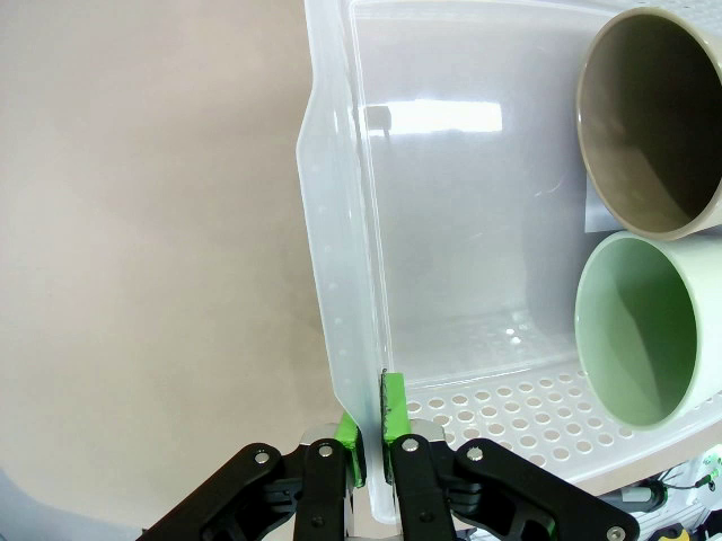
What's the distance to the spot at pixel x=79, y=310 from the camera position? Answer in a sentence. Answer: By my estimate, the spot at pixel x=79, y=310 is 8.1 inches from the camera.
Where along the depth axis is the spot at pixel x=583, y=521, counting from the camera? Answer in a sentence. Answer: The camera is separated from the spot at pixel x=583, y=521 by 2.5 inches.
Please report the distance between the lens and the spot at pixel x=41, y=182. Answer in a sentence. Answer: The spot at pixel x=41, y=182 has a depth from the camera of 7.1 inches.
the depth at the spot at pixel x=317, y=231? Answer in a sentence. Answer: The distance from the camera to the spot at pixel x=317, y=231 is 3.9 inches.
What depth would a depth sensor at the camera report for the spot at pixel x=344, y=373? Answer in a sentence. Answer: From where the picture was taken, the spot at pixel x=344, y=373 is about 4.3 inches away.
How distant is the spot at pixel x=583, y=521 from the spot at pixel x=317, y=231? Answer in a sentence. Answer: distance from the spot at pixel x=317, y=231 to the spot at pixel x=583, y=521 is roughly 3.6 inches
